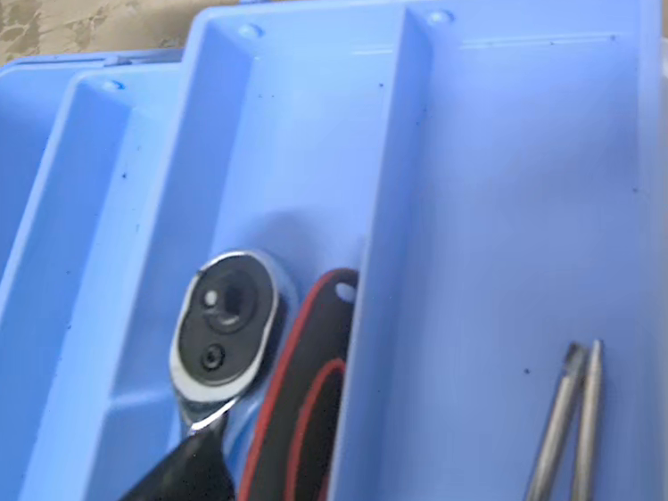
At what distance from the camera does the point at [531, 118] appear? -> 158 mm
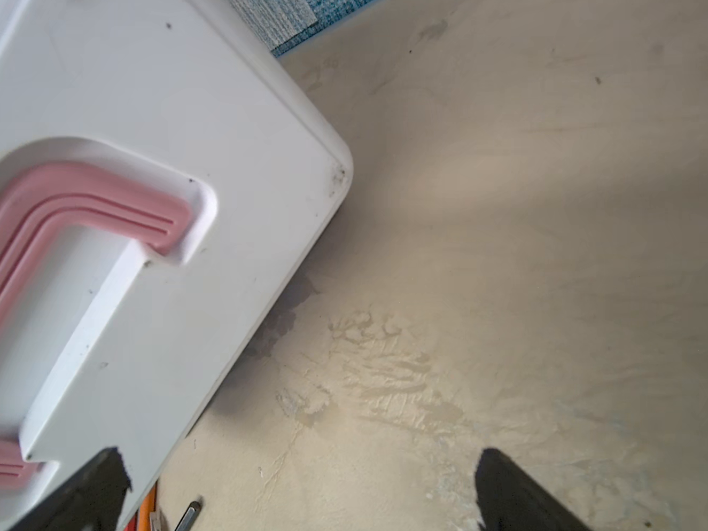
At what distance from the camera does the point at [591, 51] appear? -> 227 mm
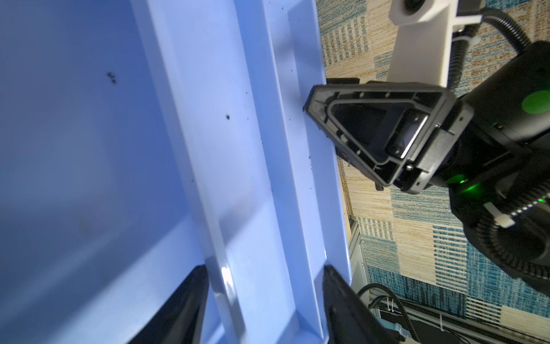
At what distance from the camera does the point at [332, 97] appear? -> 117 mm
